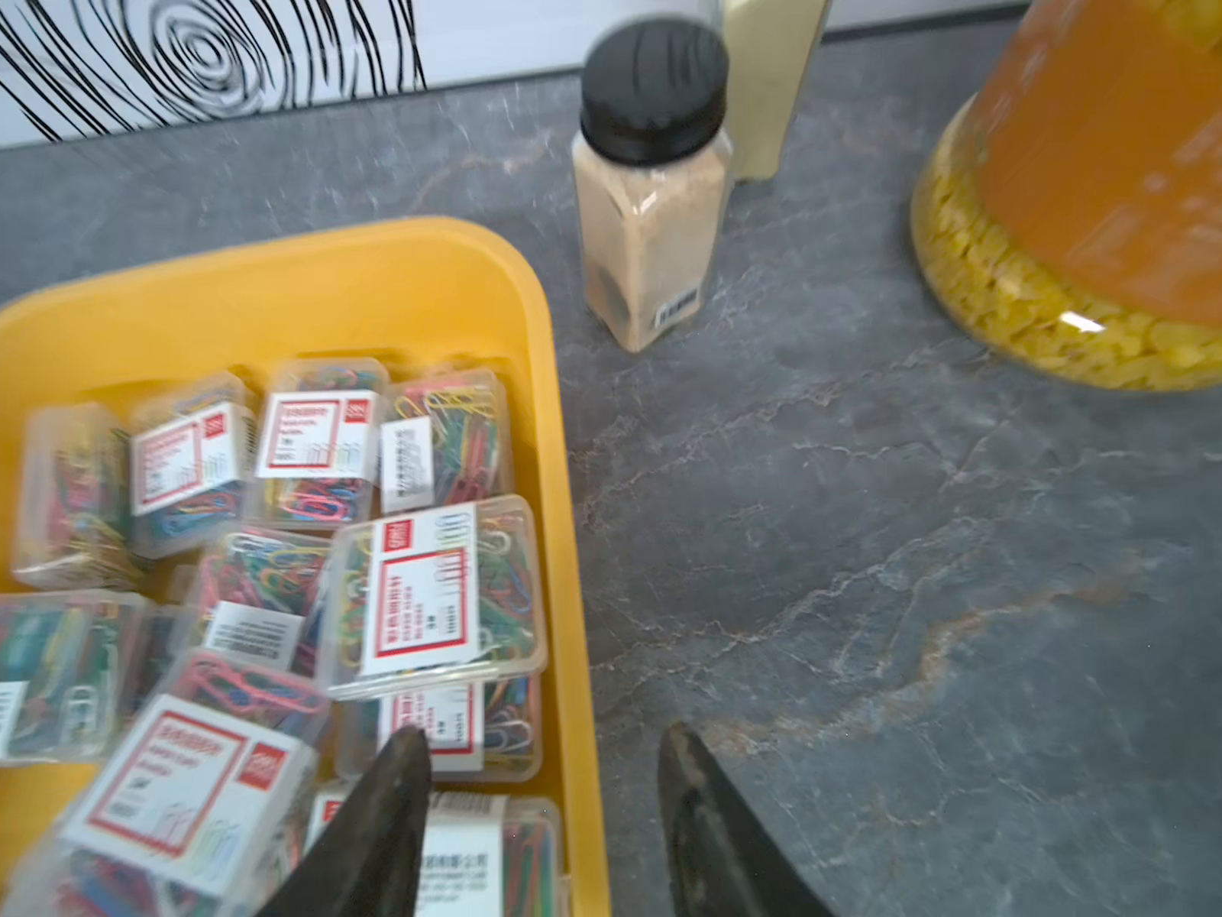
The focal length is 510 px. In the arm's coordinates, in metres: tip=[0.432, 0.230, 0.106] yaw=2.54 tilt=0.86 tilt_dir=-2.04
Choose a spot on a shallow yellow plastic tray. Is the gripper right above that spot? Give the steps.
Shallow yellow plastic tray: at (418, 294)
Going straight down, the gripper lands at: (564, 734)
Error right in the picture ~ -0.061 m
Error up in the picture ~ 0.146 m
Picture right, in the arm's axes = (cos(yaw), sin(yaw)) = (cos(2.54), sin(2.54)) = (-0.824, 0.566)
Picture up, in the arm's axes = (-sin(yaw), cos(yaw)) = (-0.566, -0.824)
Move = error right * picture right + error up * picture up = -0.061 * (-0.824, 0.566) + 0.146 * (-0.566, -0.824) = (-0.032, -0.155) m
Goal = tip + move = (0.432, 0.230) + (-0.032, -0.155) = (0.400, 0.075) m
Distance to move = sqrt((-0.032)**2 + (-0.155)**2) = 0.158 m
Lined up (within 0.02 m)? 0.158 >= 0.02, so no
